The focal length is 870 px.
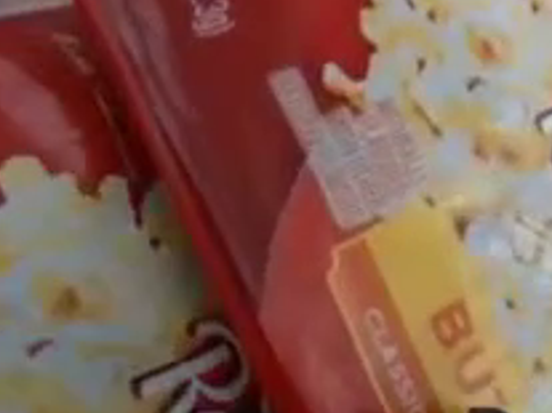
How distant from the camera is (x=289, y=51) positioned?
0.107 meters

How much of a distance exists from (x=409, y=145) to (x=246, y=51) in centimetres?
2.4

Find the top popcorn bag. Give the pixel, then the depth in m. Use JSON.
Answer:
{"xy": [353, 342], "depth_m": 0.106}

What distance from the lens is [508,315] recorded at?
4.54 inches

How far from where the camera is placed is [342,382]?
4.14 inches

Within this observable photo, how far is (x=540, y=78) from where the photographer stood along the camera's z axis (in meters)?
0.121

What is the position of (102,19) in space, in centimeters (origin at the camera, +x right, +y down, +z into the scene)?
(-1.9, -2.1, 10.0)

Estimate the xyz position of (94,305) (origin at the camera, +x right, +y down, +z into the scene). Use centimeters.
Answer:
(-2.2, 1.2, 10.3)

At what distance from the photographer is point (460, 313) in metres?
0.112

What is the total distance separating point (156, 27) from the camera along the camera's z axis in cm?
10.2

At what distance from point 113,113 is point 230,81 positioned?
0.015 m

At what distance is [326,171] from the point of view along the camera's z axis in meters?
0.107

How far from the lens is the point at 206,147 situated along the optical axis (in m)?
0.102

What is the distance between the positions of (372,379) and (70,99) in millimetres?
50
